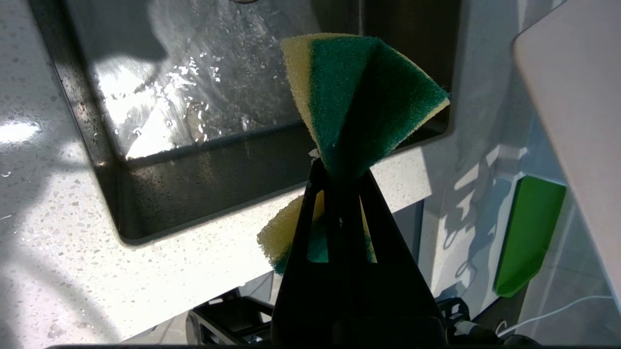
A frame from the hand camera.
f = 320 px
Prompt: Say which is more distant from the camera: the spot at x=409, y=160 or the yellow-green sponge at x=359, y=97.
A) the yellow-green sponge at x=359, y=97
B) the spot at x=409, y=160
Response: B) the spot at x=409, y=160

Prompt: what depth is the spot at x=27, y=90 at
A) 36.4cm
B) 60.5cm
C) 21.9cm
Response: C) 21.9cm

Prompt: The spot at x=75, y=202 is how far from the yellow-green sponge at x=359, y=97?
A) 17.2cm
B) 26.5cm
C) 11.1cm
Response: B) 26.5cm

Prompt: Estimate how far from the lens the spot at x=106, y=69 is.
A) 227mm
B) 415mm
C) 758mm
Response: B) 415mm

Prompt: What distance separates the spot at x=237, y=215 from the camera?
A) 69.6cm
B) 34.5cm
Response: B) 34.5cm

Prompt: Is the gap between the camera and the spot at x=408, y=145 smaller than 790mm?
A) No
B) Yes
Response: B) Yes

